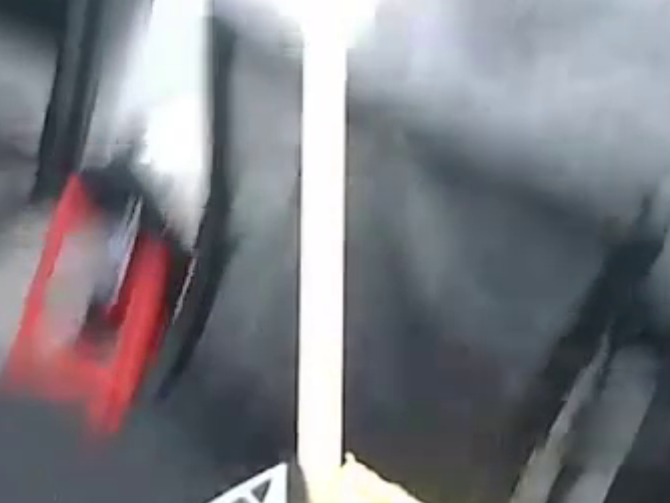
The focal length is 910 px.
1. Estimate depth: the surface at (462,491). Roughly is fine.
From the lens, the surface at (462,491) is about 0.90 metres away.
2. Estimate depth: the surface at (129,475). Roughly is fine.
From the lens, the surface at (129,475) is about 0.61 metres away.
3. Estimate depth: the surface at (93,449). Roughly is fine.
From the lens, the surface at (93,449) is about 0.63 metres away.
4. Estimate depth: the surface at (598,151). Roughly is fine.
From the lens, the surface at (598,151) is about 0.77 metres away.
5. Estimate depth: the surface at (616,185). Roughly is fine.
From the lens, the surface at (616,185) is about 0.77 metres away.
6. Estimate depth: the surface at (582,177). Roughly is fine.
From the lens, the surface at (582,177) is about 0.77 metres away.
